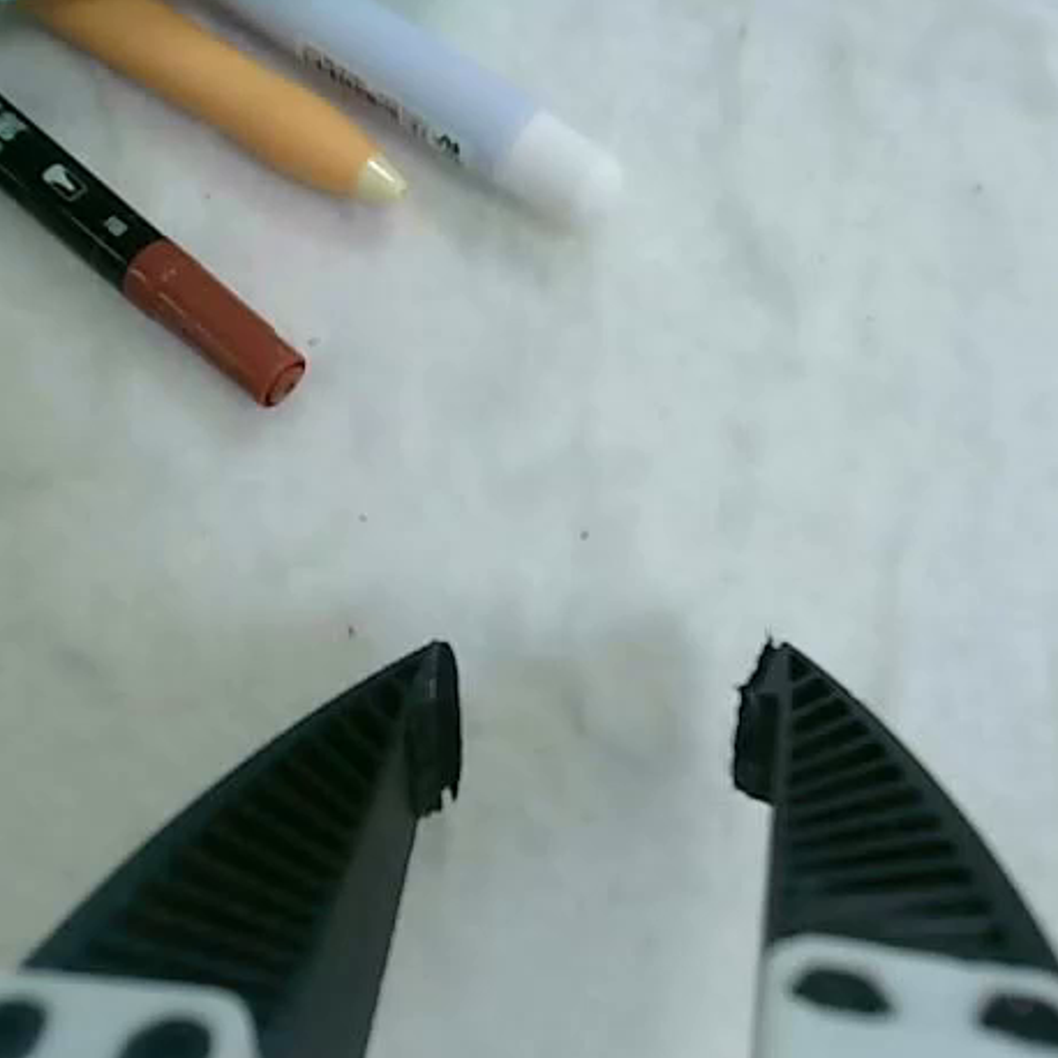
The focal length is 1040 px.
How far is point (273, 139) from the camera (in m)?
0.162
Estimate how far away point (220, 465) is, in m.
0.159
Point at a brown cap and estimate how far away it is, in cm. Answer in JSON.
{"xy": [218, 322], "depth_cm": 15.4}
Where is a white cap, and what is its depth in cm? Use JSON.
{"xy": [557, 169], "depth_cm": 16.0}
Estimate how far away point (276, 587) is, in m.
0.157
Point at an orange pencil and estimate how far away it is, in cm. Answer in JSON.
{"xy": [220, 91], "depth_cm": 16.3}
